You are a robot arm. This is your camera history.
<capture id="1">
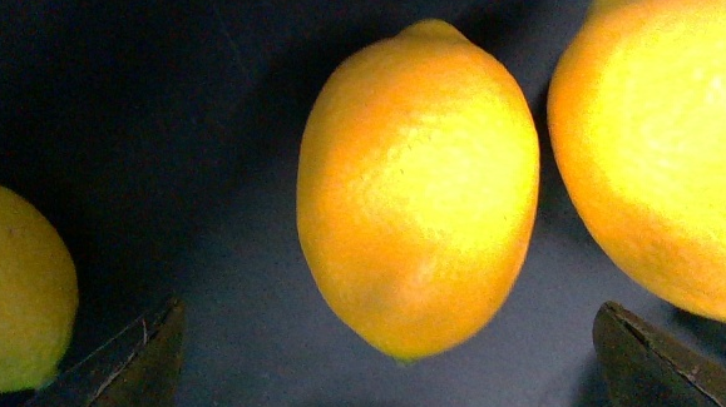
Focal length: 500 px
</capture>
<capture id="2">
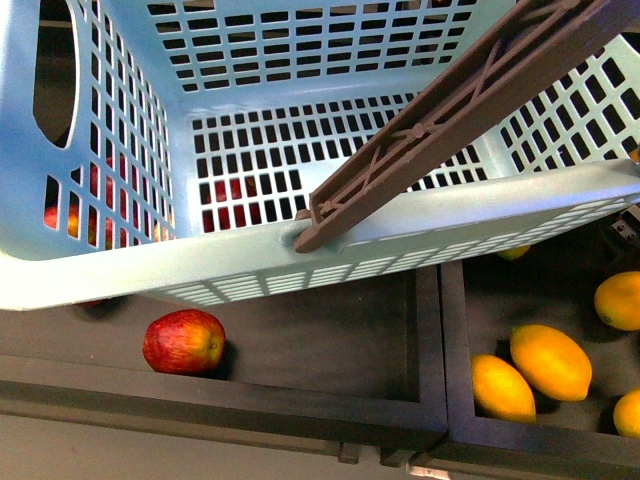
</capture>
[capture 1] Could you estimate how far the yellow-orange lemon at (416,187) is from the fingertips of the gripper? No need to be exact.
1 in
